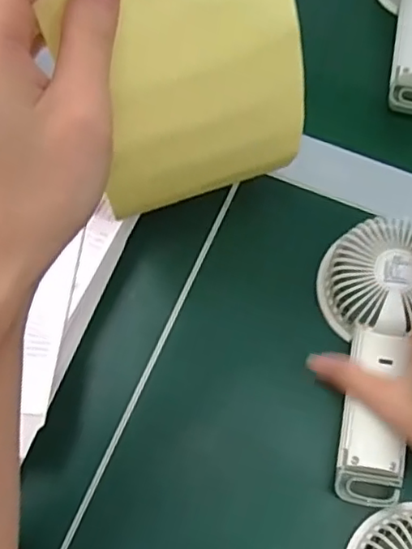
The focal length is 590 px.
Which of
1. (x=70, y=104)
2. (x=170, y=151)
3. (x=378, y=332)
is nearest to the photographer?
(x=70, y=104)

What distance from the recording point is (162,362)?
0.401m

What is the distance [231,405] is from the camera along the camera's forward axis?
407 mm

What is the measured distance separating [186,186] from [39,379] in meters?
0.146

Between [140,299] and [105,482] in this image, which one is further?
[140,299]

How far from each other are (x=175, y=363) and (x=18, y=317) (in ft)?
0.547

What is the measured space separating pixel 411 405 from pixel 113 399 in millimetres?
190

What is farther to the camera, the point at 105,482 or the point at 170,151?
the point at 105,482

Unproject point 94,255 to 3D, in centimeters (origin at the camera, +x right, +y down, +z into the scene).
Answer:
(-7.2, -1.1, 39.9)

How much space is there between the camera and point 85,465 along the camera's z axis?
1.241 ft

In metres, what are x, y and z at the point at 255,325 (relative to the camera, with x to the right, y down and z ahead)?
(0.036, 0.037, 0.420)

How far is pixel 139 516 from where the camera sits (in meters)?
0.374

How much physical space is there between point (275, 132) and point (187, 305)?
14.3 centimetres

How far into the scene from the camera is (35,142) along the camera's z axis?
0.220 meters

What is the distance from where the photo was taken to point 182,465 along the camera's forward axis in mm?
389

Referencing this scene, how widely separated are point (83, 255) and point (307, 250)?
0.510 feet

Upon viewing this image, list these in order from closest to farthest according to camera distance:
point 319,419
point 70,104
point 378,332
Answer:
point 70,104, point 378,332, point 319,419

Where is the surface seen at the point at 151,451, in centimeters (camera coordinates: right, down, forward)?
(-3.6, 11.6, 38.7)

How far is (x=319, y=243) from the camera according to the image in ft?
1.393

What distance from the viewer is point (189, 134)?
29.7cm

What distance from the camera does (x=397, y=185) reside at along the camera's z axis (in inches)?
16.76

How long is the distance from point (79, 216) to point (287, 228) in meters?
0.213

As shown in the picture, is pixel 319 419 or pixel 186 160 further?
pixel 319 419
